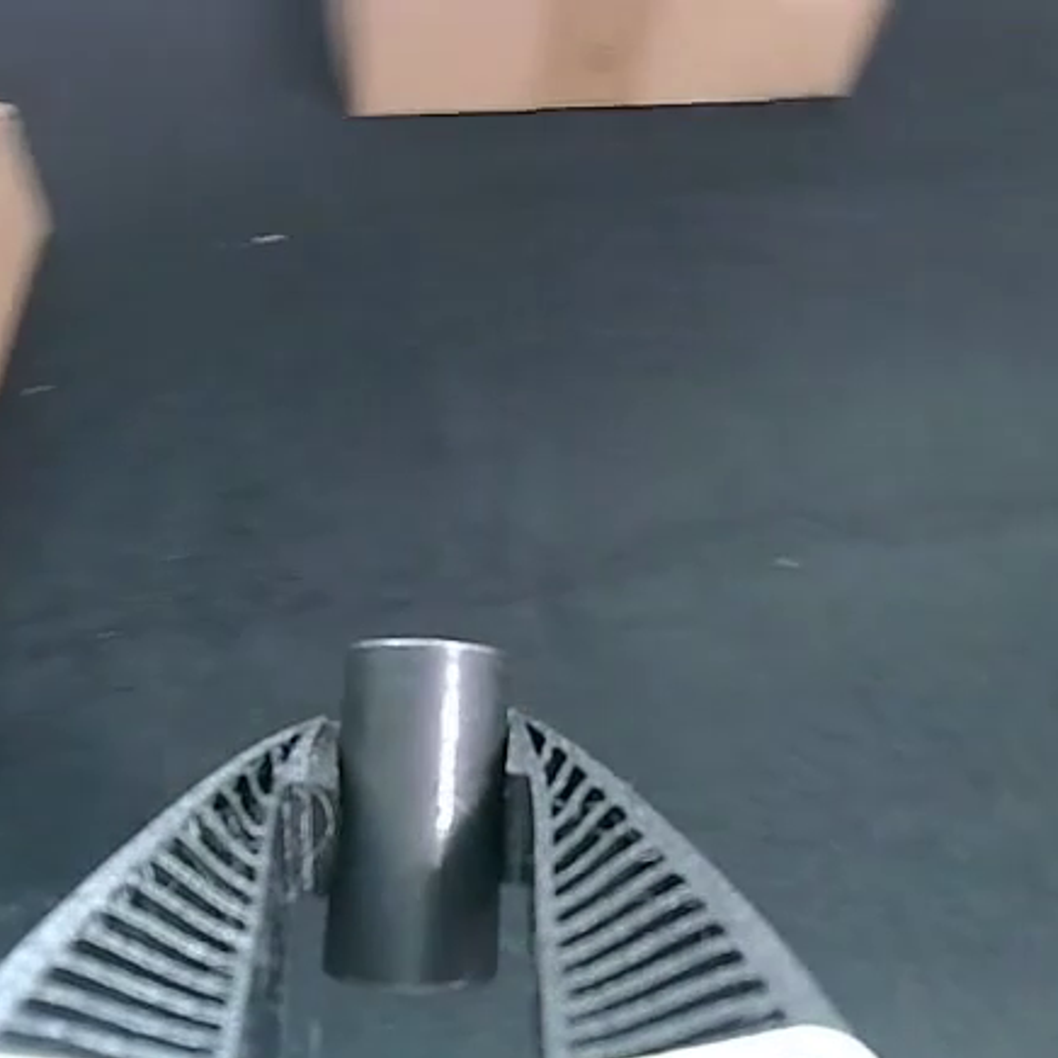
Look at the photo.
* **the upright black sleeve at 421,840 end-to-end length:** 1.5 inches
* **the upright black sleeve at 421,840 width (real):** 0.7 inches
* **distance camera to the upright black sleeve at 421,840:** 4.8 inches
